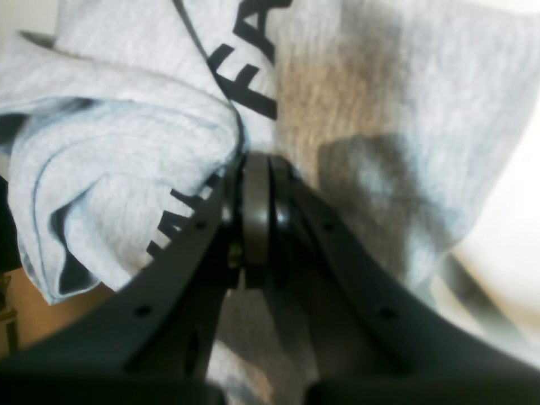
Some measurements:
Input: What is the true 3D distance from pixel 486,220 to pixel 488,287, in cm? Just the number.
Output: 2.5
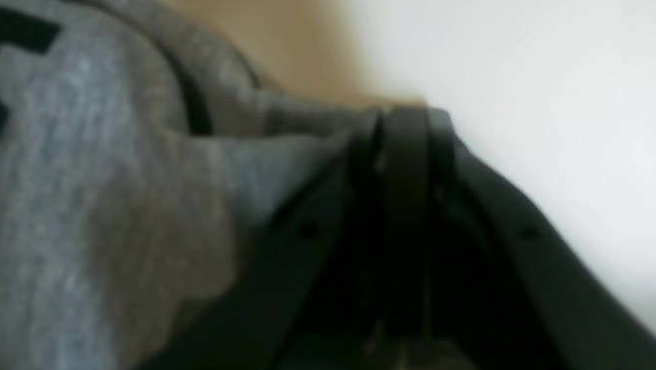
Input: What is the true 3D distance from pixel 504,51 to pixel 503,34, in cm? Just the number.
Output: 0.3
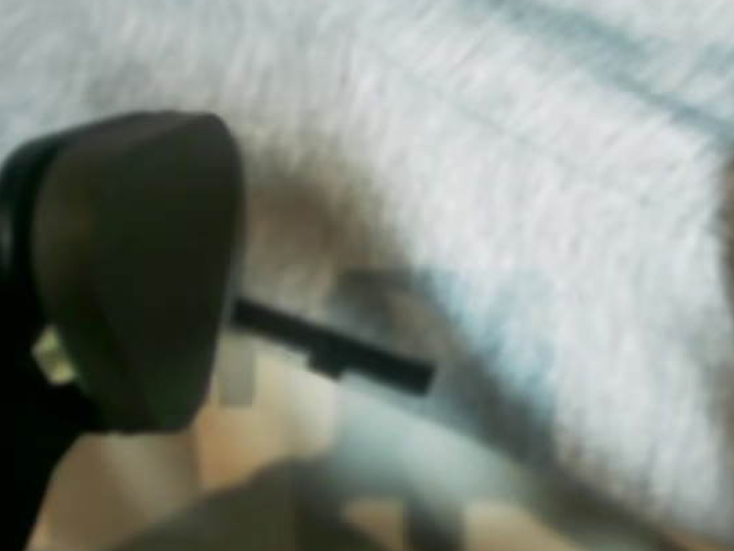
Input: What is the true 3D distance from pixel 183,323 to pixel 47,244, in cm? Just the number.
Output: 2.1
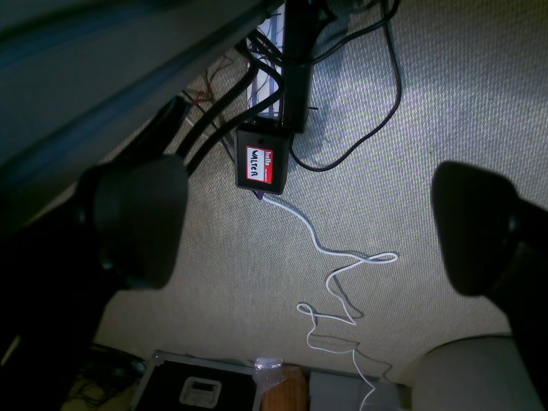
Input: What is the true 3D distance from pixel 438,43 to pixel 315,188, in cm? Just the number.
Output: 36.7
